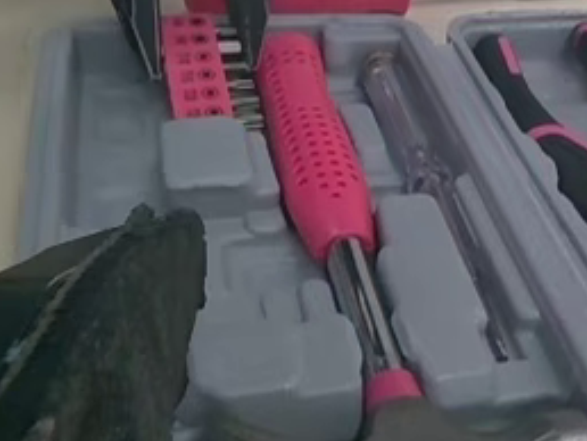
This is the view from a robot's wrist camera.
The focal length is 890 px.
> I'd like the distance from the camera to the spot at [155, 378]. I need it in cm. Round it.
9
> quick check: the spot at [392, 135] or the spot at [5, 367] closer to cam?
spot at [5, 367]
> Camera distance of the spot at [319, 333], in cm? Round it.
20
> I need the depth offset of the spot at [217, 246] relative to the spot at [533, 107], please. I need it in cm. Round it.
-4
